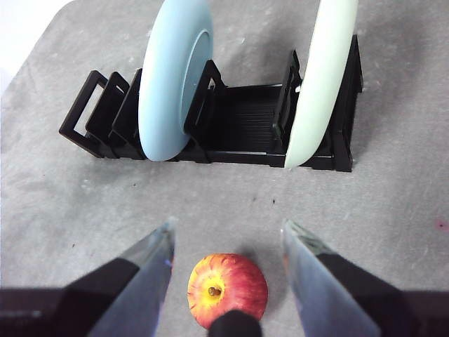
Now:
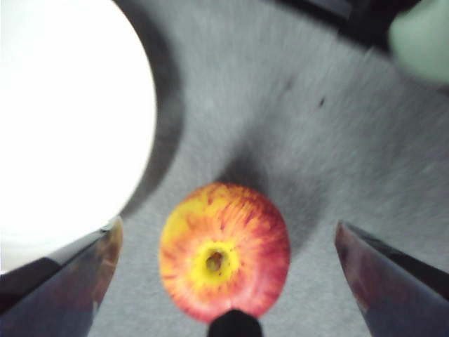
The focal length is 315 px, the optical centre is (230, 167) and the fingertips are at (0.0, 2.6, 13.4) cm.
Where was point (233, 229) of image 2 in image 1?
[217, 267]
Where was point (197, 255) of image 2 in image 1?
[204, 289]
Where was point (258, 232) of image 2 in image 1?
[228, 265]
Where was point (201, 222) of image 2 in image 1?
[201, 269]
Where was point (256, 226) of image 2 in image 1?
[227, 262]
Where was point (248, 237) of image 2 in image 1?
[224, 269]
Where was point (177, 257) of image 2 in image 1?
[193, 293]
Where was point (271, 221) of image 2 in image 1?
[236, 259]
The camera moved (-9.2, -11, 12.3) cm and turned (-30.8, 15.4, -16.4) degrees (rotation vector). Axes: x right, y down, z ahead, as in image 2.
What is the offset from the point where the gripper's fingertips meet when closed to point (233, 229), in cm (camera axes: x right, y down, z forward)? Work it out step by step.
In image 1: (217, 267)
Lens distortion: small
With the camera's turn undone = (217, 267) rotated by (30.8, -15.4, 16.4) degrees = (125, 74)
Shift in y = 74 - 229 = -155 px
Pixels from centre = 74 - 167 = -93 px
Depth = (focal length × move down - pixels from centre × move ahead) / shift = (315 × (-11) - (-93) × 12.3) / (-155) = (-3465 - (-1143.9)) / (-155) = -2321.1 / (-155) = 15.0 cm
Right of the camera = (x - centre x) × depth / focal length = (233 - 230) × 15.0 / 315 = 0.1 cm
Down from the camera = (y - centre y) × depth / focal length = (229 - 167) × 15.0 / 315 = 3.0 cm
Offset = (right, down, depth) - fingertips = (0.1, 3.0, 15.0) - (0.0, 2.6, 13.4) = (0.1, 0.4, 1.6) cm
Would the fingertips close on that exact spot? maybe
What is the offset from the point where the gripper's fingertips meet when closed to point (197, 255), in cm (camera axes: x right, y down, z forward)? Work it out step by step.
In image 1: (204, 289)
Lens distortion: small
With the camera's turn undone = (204, 289) rotated by (30.8, -15.4, 16.4) degrees = (107, 92)
Shift in y = 92 - 255 = -163 px
Pixels from centre = 92 - 167 = -75 px
Depth = (focal length × move down - pixels from centre × move ahead) / shift = (315 × (-11) - (-75) × 12.3) / (-163) = (-3465 - (-922.5)) / (-163) = -2542.5 / (-163) = 15.6 cm
Right of the camera = (x - centre x) × depth / focal length = (197 - 230) × 15.6 / 315 = -1.6 cm
Down from the camera = (y - centre y) × depth / focal length = (255 - 167) × 15.6 / 315 = 4.4 cm
Offset = (right, down, depth) - fingertips = (-1.6, 4.4, 15.6) - (0.0, 2.6, 13.4) = (-1.6, 1.8, 2.2) cm
Would the fingertips close on that exact spot? no
